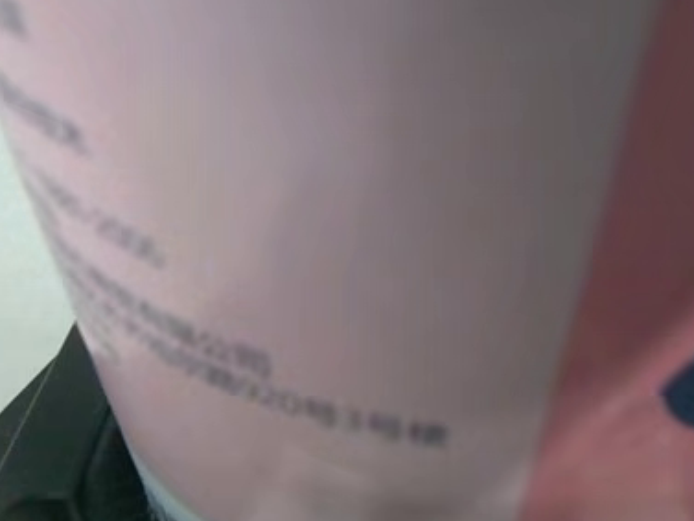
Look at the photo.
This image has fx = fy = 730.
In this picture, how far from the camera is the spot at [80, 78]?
4.3 centimeters.

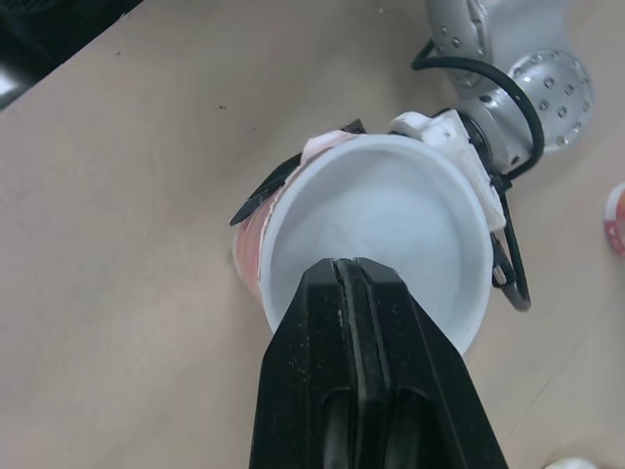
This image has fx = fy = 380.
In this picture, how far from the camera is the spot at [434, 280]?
11.5 centimeters.

